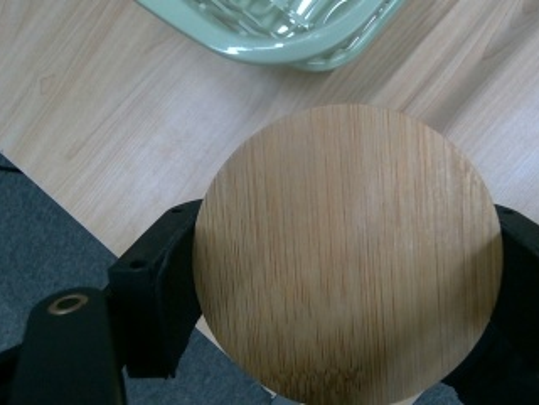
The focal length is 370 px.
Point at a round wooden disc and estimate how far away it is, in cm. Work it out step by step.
Pixel: (347, 255)
Opposite edges: (194, 254), (501, 254)
Size in pixels = 501 - 194 = 307 px
Physical size ≈ 6.1 cm
Distance from the camera = focal length * physical size / size in pixels = 370 * 6.1 / 307 = 7.4 cm
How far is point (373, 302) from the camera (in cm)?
7.1
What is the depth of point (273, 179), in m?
0.071
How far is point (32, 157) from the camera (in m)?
0.327
